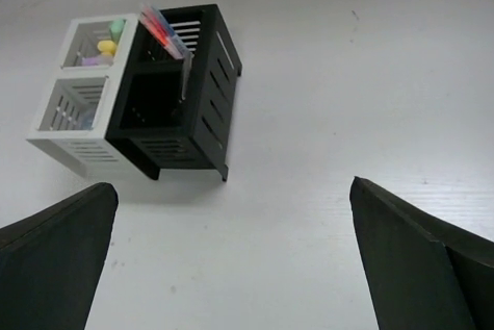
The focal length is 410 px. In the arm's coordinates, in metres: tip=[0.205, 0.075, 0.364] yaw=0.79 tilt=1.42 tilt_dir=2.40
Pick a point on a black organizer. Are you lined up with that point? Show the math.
Black organizer: at (141, 120)
Spot straight below the gripper: (322, 316)
Error right in the image ≈ -0.189 m
Error up in the image ≈ 0.219 m
Image right, in the arm's axes = (cos(yaw), sin(yaw)) = (cos(0.79), sin(0.79)) = (0.704, 0.710)
Image up, in the arm's axes = (-sin(yaw), cos(yaw)) = (-0.710, 0.704)
Move = error right × image right + error up × image up = -0.189 × (0.704, 0.710) + 0.219 × (-0.710, 0.704) = (-0.289, 0.020) m
Target = tip + move = (0.205, 0.075) + (-0.289, 0.020) = (-0.084, 0.095) m
Length of the move = √((-0.289)² + 0.020²) = 0.290 m
Lined up (within 0.02 m)? 0.290 ≥ 0.02, so no
